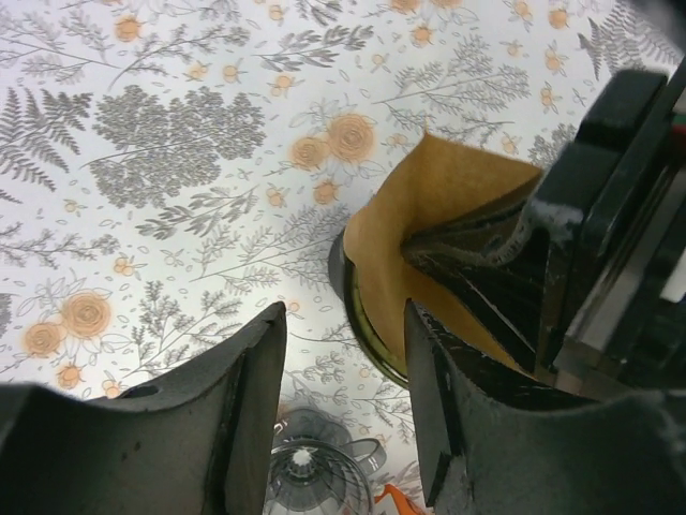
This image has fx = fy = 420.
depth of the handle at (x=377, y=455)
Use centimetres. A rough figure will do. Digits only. 39
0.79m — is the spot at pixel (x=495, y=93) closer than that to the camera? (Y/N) Y
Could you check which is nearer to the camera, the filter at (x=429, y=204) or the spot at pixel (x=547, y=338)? spot at pixel (x=547, y=338)
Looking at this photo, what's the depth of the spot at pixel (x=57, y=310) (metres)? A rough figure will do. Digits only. 0.36
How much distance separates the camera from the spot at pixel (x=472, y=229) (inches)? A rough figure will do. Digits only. 6
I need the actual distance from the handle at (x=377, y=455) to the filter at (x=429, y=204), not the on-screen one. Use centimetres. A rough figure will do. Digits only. 30
